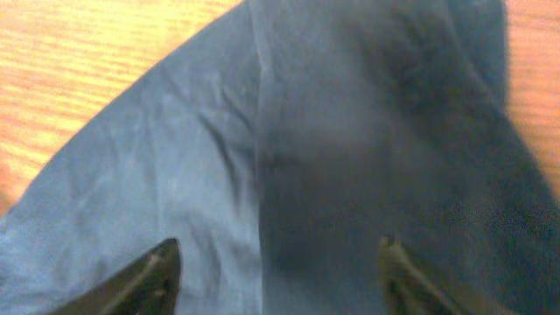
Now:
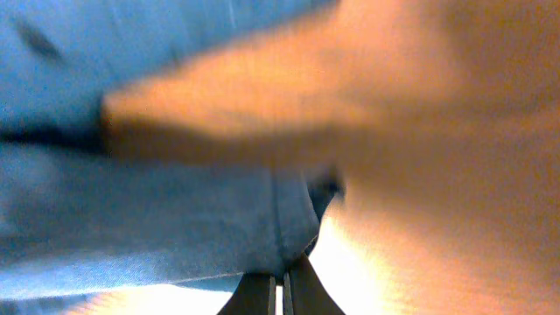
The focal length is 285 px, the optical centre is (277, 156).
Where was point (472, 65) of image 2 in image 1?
[496, 232]
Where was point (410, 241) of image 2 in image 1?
out of view
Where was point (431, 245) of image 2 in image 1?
out of view
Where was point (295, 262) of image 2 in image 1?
on the gripper
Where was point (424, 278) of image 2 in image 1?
out of view
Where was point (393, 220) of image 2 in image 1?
out of view
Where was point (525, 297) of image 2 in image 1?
out of view
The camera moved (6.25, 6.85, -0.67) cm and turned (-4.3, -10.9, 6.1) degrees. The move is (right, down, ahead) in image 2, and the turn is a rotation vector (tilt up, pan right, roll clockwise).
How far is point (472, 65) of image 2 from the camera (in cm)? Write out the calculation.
In image 1: (496, 232)
Lens distortion: small
Corrected for the turn = (496, 232) rotated by (4.3, 10.9, -6.1) degrees = (601, 191)
Shift in x = 601 - 472 = 129 px
Pixels from centre = 601 - 277 = 324 px
Depth = (focal length * move right - pixels from centre * move ahead) / shift = (285 * 6.25 - 324 * (-0.67)) / 129 = (1781.25 - (-217.08)) / 129 = 1998.33 / 129 = 15.5 cm
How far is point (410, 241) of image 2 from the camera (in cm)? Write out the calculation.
In image 1: out of view, so can't triangulate
Depth ≈ 15.2 cm
